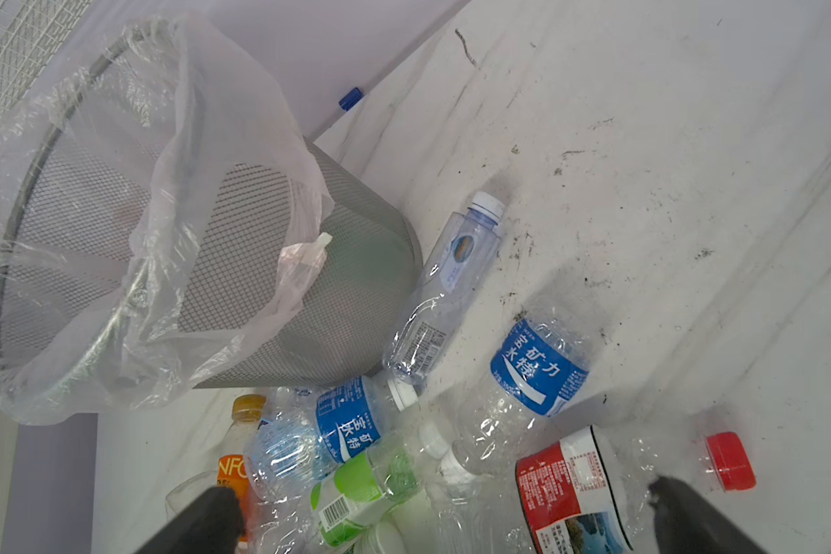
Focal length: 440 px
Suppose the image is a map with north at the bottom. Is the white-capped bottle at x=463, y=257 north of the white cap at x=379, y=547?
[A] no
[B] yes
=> A
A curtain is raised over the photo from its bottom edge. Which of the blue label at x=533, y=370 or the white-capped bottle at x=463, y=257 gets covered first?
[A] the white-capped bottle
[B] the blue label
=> B
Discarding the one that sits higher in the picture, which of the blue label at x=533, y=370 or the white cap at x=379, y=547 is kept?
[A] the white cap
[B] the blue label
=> A
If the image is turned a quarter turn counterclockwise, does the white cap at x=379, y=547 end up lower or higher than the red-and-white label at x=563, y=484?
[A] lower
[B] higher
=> A
